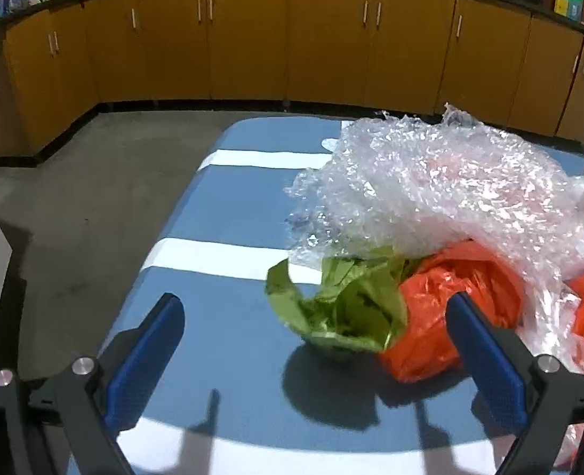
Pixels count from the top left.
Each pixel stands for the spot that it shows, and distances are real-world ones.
The distance separating the spot at pixel (229, 392) and the spot at pixel (214, 147) is roughly 26 cm.
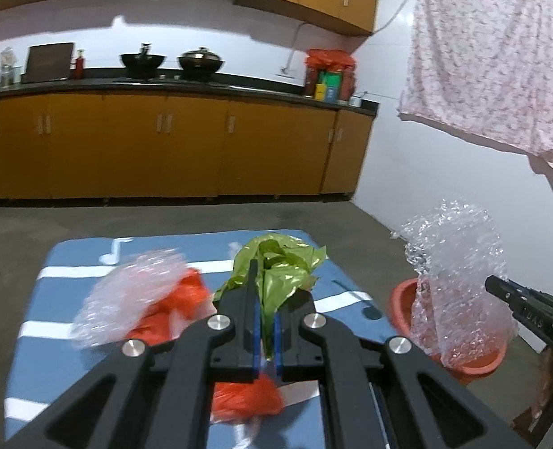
The distance separating the spot at pixel (406, 96) and the spot at pixel (83, 230) is roughly 222 cm.
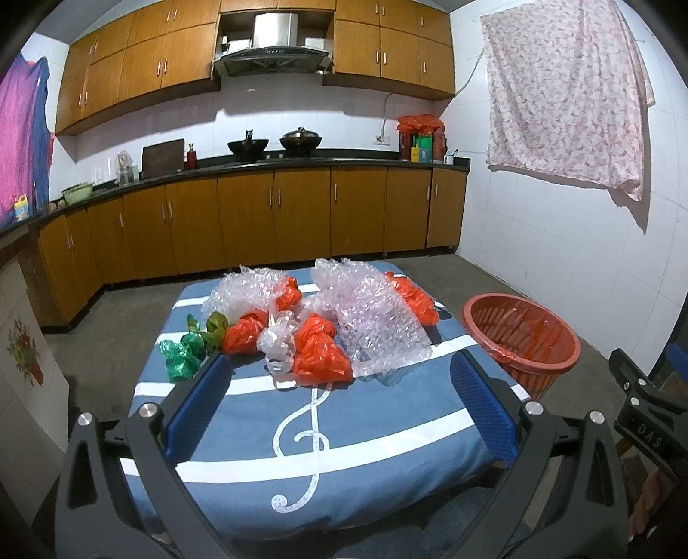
The distance separating the spot at pixel (385, 103) and the spot at pixel (342, 317) is roughly 240 cm.
